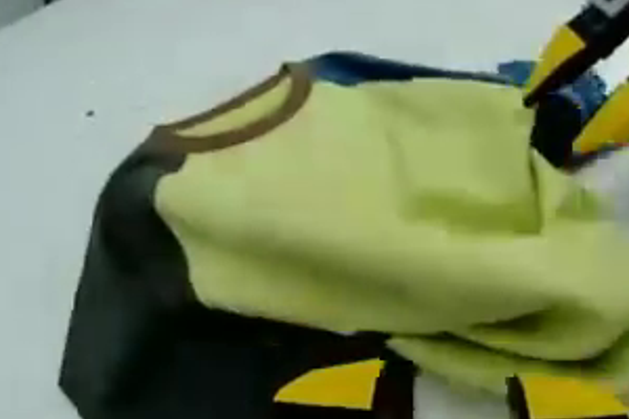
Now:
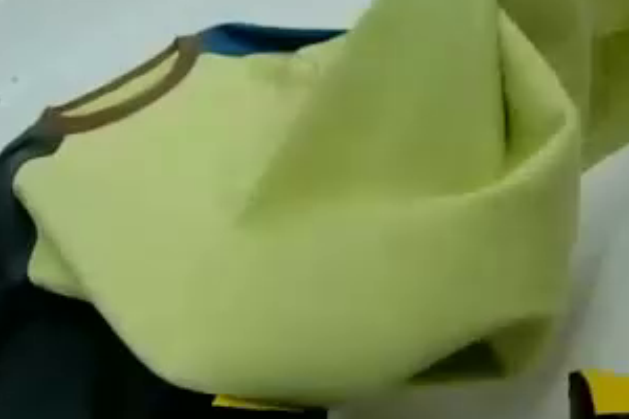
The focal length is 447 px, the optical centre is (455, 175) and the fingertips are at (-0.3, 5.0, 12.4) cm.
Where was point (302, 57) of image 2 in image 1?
[416, 89]
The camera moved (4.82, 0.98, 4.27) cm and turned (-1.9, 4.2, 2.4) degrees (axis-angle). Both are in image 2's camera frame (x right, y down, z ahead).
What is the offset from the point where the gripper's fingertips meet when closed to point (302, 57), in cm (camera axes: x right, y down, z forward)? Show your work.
In image 1: (416, 89)
Lens distortion: too large to triangulate
Depth ~ 27.6 cm
Right of the camera ~ -10.1 cm
Down from the camera ~ -7.8 cm
From the fingertips = (right, down, depth) - fingertips = (-10.1, -7.8, 27.6) - (-0.3, 5.0, 12.4) = (-9.8, -12.8, 15.2) cm
Between the fingers? no
